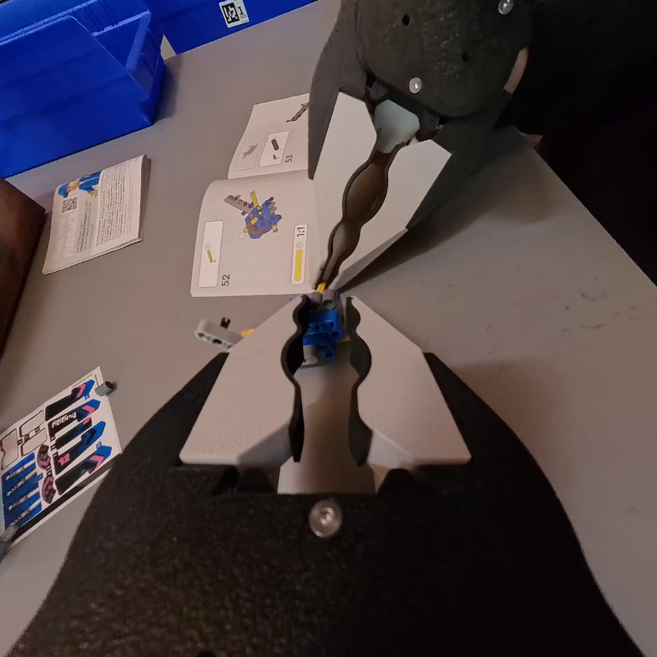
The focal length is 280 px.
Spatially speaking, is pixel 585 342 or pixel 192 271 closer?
pixel 585 342

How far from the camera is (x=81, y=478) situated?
17.0 centimetres

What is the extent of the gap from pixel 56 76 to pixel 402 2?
39.1 cm

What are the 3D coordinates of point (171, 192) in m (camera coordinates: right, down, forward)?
(-0.160, -0.139, 0.282)

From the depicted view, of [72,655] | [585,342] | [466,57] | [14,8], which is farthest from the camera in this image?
[14,8]

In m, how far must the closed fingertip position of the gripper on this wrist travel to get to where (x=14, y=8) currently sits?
0.633

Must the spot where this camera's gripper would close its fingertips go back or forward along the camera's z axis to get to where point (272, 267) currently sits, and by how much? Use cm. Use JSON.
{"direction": "forward", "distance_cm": 5.3}

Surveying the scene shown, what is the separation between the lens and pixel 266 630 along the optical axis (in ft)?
0.126

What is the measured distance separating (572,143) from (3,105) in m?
0.565

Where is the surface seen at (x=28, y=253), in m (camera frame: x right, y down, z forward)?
(-0.301, -0.075, 0.277)

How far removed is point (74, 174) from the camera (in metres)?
0.343

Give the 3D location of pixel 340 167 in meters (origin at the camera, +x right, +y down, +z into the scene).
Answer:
(0.006, -0.085, 0.146)

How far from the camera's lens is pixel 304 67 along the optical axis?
1.112ft

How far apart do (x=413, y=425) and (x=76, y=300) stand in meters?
0.301

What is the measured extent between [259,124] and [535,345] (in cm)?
33.5

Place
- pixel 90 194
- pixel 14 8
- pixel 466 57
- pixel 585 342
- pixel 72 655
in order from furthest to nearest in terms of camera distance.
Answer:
pixel 14 8 > pixel 90 194 > pixel 585 342 > pixel 466 57 > pixel 72 655

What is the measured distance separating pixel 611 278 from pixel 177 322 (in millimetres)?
282

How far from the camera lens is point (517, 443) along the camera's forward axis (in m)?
0.067

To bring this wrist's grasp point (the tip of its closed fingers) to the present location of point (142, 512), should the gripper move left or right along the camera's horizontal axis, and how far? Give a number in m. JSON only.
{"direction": "left", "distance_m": 0.037}

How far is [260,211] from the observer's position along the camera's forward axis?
218 millimetres

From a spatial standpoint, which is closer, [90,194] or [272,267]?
[272,267]

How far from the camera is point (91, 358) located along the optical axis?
21.0cm

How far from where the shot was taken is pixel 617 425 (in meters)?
0.128

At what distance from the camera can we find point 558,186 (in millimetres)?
190

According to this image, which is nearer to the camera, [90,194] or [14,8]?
[90,194]

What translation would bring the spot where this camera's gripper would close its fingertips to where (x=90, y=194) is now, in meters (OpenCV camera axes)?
(-0.256, -0.129, 0.143)

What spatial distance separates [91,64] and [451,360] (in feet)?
1.502
